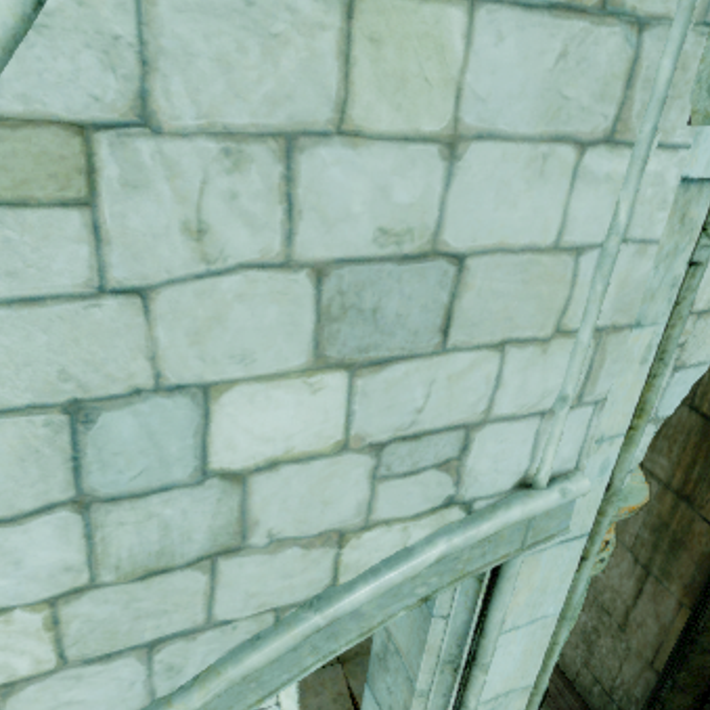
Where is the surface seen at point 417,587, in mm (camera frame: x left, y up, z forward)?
(-235, -844, 2426)

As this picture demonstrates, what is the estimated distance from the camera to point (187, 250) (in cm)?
147

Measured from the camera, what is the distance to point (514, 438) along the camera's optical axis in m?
2.25

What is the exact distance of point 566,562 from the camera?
9.29 ft

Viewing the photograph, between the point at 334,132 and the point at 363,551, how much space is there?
1.36 meters

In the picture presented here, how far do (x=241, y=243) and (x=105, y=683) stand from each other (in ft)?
4.66

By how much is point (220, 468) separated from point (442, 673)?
1.96 m

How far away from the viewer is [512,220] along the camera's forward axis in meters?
1.78

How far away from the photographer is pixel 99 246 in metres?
1.40

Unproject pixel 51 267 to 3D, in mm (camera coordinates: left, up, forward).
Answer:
(602, 176, 1381)

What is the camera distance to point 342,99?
4.72 feet

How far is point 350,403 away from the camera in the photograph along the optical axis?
187cm

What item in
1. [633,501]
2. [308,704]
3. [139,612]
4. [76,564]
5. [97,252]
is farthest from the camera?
[308,704]

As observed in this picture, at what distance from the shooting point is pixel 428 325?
72.7 inches

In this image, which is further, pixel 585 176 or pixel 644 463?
pixel 644 463

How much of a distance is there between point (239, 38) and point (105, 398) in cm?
83

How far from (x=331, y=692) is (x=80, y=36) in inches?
308

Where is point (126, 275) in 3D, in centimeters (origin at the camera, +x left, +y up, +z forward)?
(48, 17, 145)

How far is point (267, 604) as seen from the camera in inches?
85.0

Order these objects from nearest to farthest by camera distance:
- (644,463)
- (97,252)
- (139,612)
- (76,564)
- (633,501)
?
(97,252) < (76,564) < (139,612) < (633,501) < (644,463)

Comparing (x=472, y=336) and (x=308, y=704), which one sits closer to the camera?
(x=472, y=336)

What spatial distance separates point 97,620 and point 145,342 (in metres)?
0.88

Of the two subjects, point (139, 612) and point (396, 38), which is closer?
point (396, 38)
